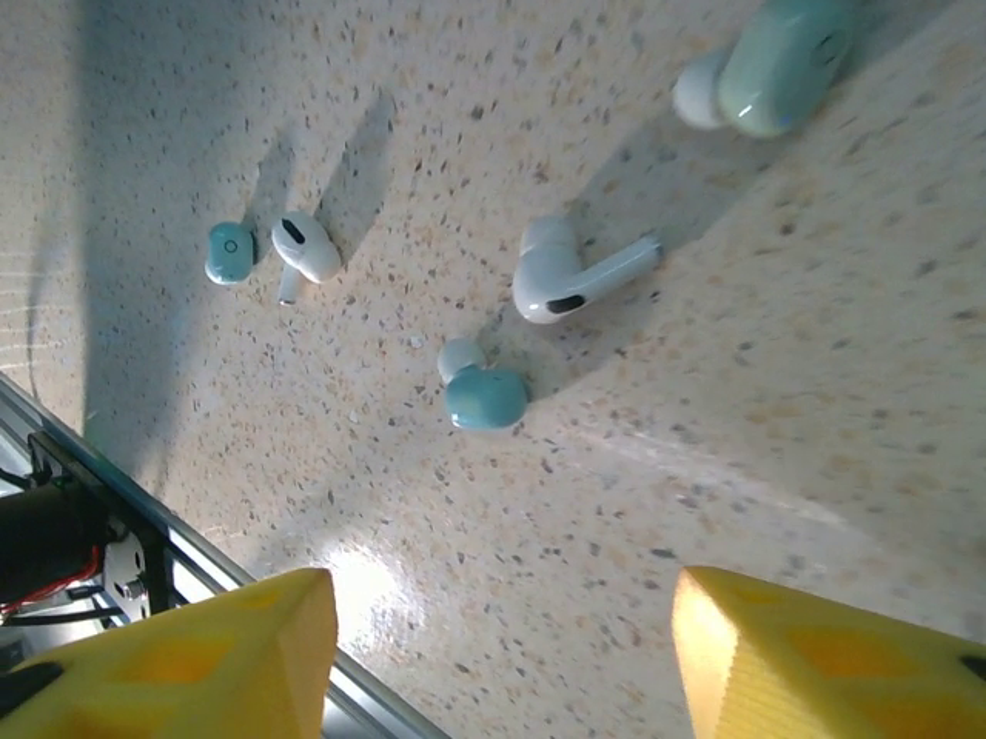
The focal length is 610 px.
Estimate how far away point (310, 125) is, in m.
0.184
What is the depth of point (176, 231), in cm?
25.2
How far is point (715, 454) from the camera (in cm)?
12.1
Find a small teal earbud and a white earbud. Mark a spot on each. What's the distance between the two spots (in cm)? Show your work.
Small teal earbud: at (484, 399), depth ≈ 14.1 cm
White earbud: at (302, 242), depth ≈ 17.8 cm
Gap across the image ≈ 7.1 cm
Depth gap = 17.8 - 14.1 = 3.7 cm
Straight-line distance = sqrt(gap across the image^2 + depth gap^2) = sqrt(7.1^2 + 3.7^2) = 8.0 cm
